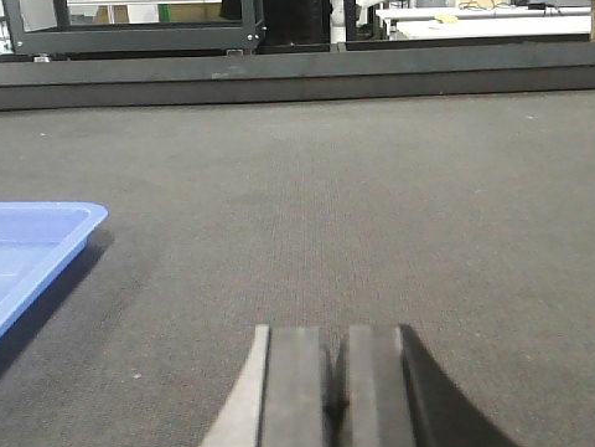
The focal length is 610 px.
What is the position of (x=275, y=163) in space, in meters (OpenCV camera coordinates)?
(-0.026, -0.073, 0.745)

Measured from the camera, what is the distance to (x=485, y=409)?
0.325 meters

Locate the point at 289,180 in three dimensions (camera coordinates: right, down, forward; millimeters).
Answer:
(-9, -48, 680)

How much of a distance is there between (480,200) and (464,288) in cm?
17.7

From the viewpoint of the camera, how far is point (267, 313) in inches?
16.63

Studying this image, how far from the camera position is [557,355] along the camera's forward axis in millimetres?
360

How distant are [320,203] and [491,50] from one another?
1.799 ft

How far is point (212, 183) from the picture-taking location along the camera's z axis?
0.694 metres

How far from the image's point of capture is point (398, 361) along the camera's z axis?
100mm

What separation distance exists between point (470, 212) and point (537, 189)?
94mm

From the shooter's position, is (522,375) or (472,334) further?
(472,334)

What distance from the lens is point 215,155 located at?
31.25 inches

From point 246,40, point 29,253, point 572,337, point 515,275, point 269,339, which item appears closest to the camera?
point 269,339

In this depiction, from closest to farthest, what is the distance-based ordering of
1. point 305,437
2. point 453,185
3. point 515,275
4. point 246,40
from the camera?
point 305,437 < point 515,275 < point 453,185 < point 246,40

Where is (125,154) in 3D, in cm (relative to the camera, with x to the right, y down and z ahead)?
(-22.7, -9.2, 82.7)

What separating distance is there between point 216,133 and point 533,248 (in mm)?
530

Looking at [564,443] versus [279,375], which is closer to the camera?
[279,375]

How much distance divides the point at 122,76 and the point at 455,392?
1012mm

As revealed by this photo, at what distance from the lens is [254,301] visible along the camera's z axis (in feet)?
1.442

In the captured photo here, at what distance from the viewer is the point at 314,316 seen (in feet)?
1.359

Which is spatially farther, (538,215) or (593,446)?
(538,215)

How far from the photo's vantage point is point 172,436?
322 millimetres

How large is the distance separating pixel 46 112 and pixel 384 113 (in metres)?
0.572
